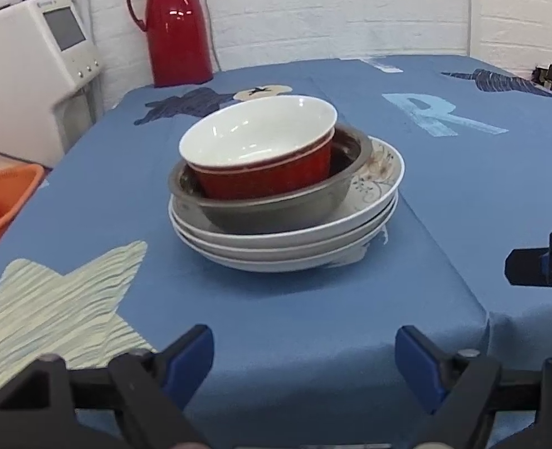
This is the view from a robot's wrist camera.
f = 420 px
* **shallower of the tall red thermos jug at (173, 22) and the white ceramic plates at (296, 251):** the white ceramic plates
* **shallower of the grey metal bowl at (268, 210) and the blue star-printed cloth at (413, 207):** the grey metal bowl
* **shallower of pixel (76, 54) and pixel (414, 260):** pixel (414, 260)
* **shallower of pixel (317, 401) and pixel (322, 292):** pixel (317, 401)
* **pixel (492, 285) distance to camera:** 25 centimetres
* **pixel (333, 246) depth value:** 26 centimetres
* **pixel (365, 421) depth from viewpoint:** 24 centimetres
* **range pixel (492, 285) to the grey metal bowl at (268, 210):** 16 centimetres
